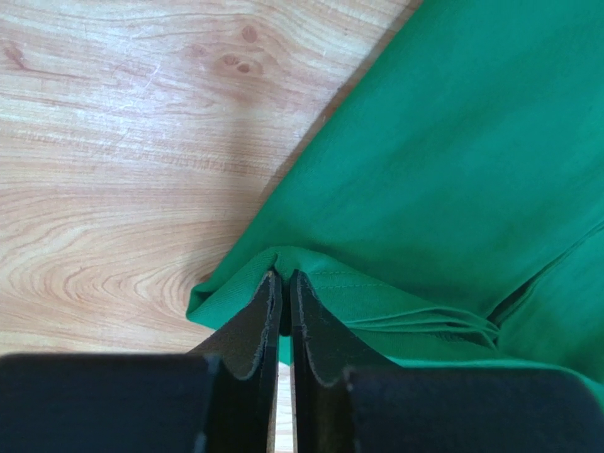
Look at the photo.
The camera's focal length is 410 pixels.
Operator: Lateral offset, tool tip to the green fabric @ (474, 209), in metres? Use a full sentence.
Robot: Laterally, the green fabric @ (474, 209) lies away from the gripper tips by 0.086 metres to the right.
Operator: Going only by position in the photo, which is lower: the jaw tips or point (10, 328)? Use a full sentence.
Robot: In the photo, point (10, 328) appears lower than the jaw tips.
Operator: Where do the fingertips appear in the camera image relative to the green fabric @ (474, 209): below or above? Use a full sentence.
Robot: In the camera image, the fingertips are below the green fabric @ (474, 209).
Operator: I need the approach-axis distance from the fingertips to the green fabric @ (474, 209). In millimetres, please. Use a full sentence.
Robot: Measured along the approach axis, the fingertips are short of the green fabric @ (474, 209) by 48 millimetres.
